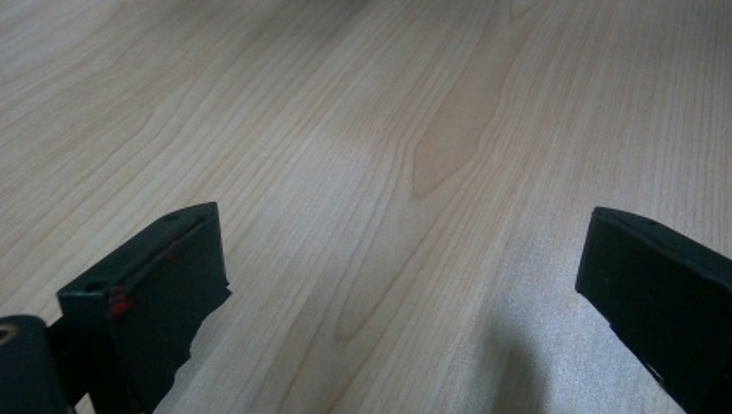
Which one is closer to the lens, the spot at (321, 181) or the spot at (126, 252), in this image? The spot at (126, 252) sits closer.
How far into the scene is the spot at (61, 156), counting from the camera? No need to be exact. Around 16 centimeters.
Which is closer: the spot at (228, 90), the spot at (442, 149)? Closer: the spot at (442, 149)
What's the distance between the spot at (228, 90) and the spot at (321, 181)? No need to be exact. Approximately 8 centimeters.
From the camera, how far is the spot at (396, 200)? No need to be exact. Roughly 14 centimeters.
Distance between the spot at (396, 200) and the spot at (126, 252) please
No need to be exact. The distance is about 9 centimeters.
